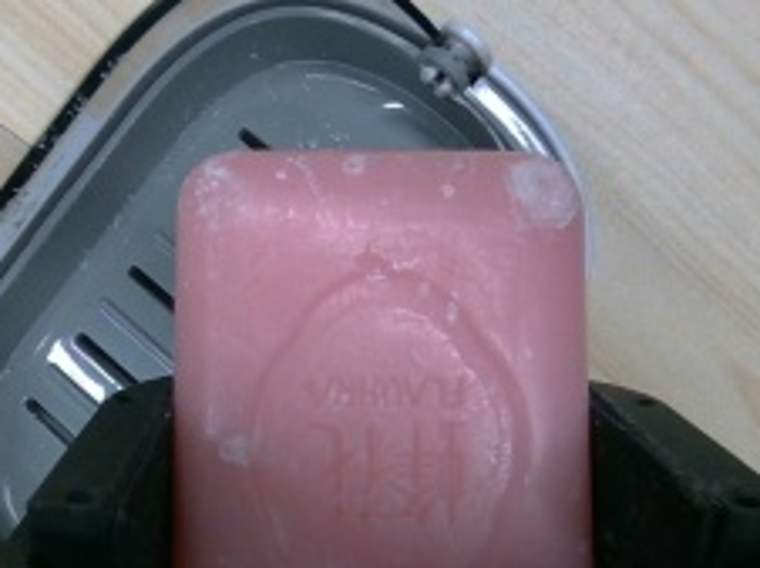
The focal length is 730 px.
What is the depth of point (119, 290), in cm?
14.0
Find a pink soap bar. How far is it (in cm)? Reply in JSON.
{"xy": [385, 394], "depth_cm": 8.3}
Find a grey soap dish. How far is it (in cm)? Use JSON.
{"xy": [250, 65], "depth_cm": 13.2}
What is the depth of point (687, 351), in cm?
17.4
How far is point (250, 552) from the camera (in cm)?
8.4
